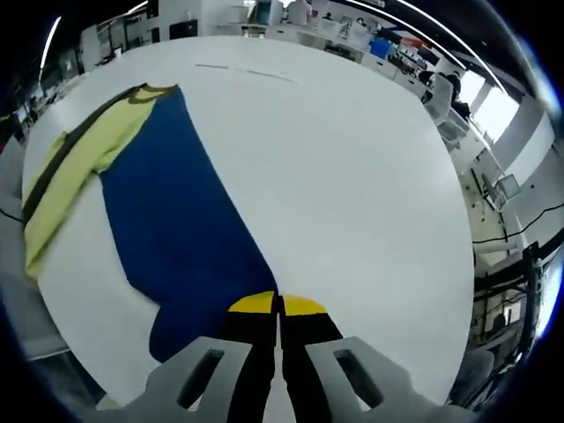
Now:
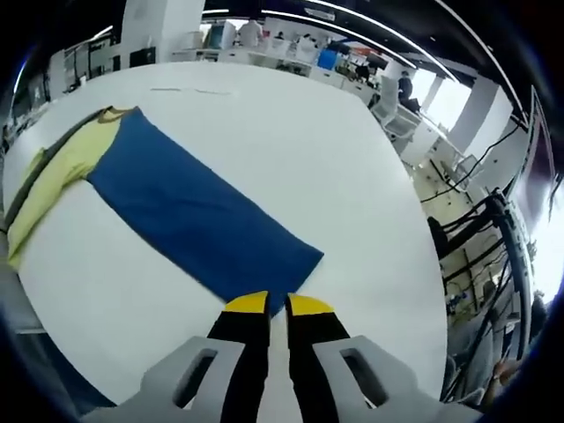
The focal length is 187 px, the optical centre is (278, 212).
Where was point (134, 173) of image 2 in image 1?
[169, 185]
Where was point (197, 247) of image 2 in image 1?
hidden
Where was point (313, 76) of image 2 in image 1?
[365, 62]
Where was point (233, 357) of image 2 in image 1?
on the gripper
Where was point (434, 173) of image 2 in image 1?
[474, 184]
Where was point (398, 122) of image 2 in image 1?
[448, 126]
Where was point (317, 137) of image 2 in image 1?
[391, 154]
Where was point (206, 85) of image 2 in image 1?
[258, 64]
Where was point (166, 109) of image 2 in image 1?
[210, 91]
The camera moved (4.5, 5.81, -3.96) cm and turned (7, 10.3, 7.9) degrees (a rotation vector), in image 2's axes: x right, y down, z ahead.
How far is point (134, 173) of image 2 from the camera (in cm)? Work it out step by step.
Match in image 1: (169, 185)
Lens distortion: too large to triangulate
Depth ~ 17.8 cm
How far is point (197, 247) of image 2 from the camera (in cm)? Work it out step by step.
Match in image 1: hidden, so can't triangulate
Depth ~ 14.8 cm
